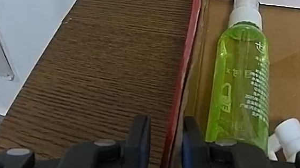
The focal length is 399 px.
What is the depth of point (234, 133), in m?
0.187
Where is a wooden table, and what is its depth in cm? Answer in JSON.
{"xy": [115, 18], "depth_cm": 29.6}
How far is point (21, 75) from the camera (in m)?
0.836
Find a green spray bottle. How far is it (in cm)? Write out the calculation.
Pixel: (240, 82)
Edges: (214, 64), (269, 72)
Size in pixels = √((269 − 214)² + (72 − 64)²) = 56 px
Physical size ≈ 3.2 cm
Distance from the camera = focal length × physical size ÷ size in pixels = 399 × 3.2 ÷ 56 = 22.8 cm
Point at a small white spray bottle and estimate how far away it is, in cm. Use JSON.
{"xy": [293, 135], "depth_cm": 19.6}
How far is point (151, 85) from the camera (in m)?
0.247
